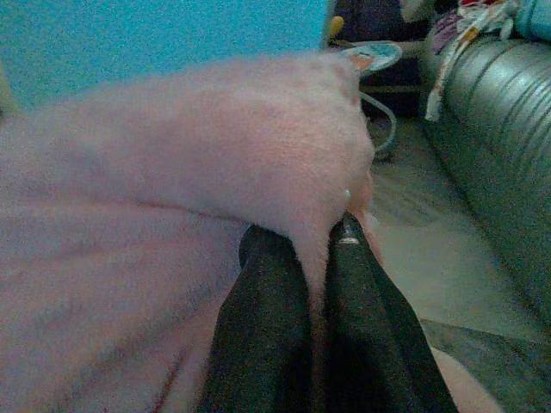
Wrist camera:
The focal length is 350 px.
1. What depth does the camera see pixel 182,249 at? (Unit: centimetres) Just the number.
9.3
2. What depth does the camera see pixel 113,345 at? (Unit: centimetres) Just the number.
7.8
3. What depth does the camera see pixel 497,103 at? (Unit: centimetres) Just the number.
67.0
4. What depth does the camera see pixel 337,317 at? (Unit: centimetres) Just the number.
6.1
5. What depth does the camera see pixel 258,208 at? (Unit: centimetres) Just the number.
7.1
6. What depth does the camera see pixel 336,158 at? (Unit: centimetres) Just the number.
7.4
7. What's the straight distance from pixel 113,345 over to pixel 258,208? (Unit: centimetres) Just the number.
4.6
